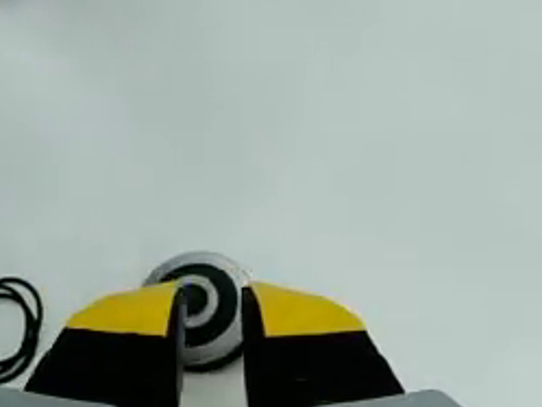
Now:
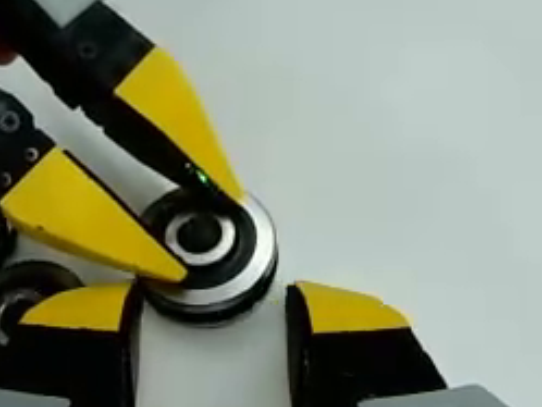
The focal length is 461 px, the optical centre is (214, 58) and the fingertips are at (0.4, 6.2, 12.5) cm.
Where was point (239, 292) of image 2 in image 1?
[225, 348]
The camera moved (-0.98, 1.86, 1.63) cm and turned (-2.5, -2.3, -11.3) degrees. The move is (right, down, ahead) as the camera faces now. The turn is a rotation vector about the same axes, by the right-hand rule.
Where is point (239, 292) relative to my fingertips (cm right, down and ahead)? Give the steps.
In image 1: (225, 348)
Lens distortion: too large to triangulate
Depth by eye ≈ 10.9 cm
Right of the camera ≈ 0.6 cm
Down from the camera ≈ 6.1 cm
From the fingertips = (right, down, depth) − fingertips = (0.6, 6.1, 10.9) − (0.4, 6.2, 12.5) = (0.2, -0.1, -1.6) cm
If I closed now, would that point be between the fingertips? yes
